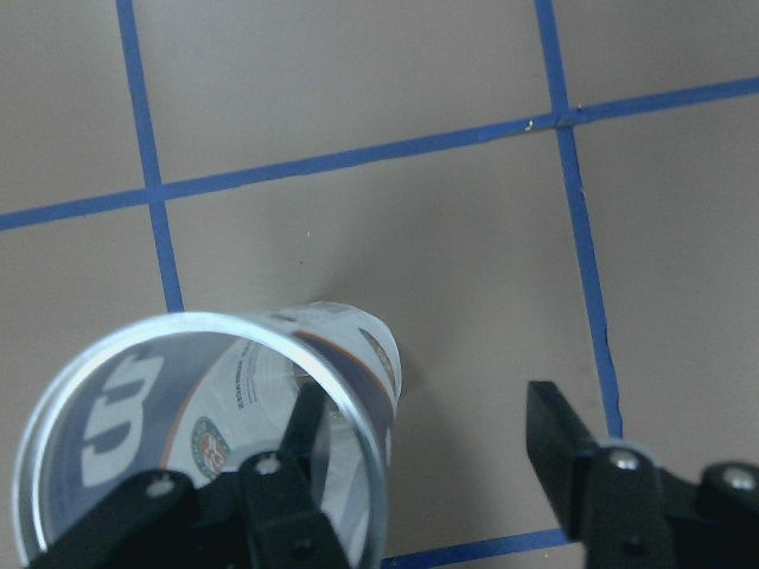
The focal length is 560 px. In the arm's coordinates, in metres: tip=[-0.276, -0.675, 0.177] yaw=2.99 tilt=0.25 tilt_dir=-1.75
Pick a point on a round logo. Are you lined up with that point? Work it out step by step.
Round logo: at (209, 445)
Spot straight below the gripper: (414, 360)
Error right in the image ≈ -0.078 m
Error up in the image ≈ -0.018 m
Image right, in the arm's axes = (cos(yaw), sin(yaw)) = (cos(2.99), sin(2.99)) = (-0.989, 0.151)
Image up, in the arm's axes = (-sin(yaw), cos(yaw)) = (-0.151, -0.989)
Move = error right × image right + error up × image up = -0.078 × (-0.989, 0.151) + (-0.018) × (-0.151, -0.989) = (0.080, 0.006) m
Target = tip + move = (-0.276, -0.675) + (0.080, 0.006) = (-0.196, -0.669) m
Distance to move = √(0.080² + 0.006²) = 0.080 m
Lined up (within 0.02 m)? 0.080 ≥ 0.02, so no
